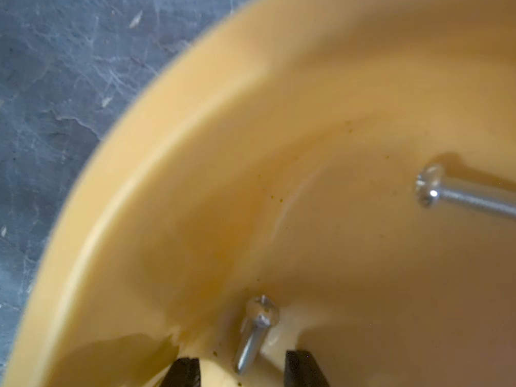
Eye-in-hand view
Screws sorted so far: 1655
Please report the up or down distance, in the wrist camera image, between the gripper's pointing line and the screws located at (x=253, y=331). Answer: Just 1.1 cm up.
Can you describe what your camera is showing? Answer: I see the inside of a yellow-orange rounded container with two metal screws in it, resting on a dark grey-blue scuffed surface, with the dark tips of my gripper at the bottom edge.
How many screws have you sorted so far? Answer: 1655 screws
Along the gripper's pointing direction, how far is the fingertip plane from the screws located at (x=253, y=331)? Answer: 0.7 cm.
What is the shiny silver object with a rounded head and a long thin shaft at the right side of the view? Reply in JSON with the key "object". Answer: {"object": "screw"}
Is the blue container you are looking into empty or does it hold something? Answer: The container is actually yellow-orange, not blue, and it holds metal screws.
